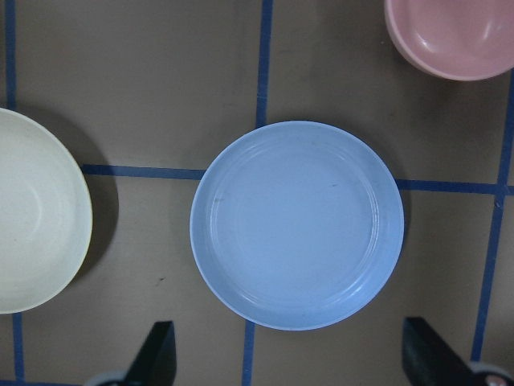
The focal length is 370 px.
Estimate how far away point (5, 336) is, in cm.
39.0
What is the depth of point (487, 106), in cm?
34.6
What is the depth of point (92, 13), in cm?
34.0
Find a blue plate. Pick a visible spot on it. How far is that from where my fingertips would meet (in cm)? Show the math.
Where the fingertips would meet: pixel (286, 330), depth ≈ 16.0 cm
Blue plate: pixel (297, 224), depth ≈ 36.4 cm
Ahead = object depth - fingertip depth = 36.4 - 16.0 = 20.4 cm
Right of the fingertips ≈ 2.4 cm
Down from the fingertips ≈ -2.6 cm
Straight-line distance = √(ahead² + right² + down²) = √(20.4² + 2.4² + (-2.6)²) = 20.7 cm
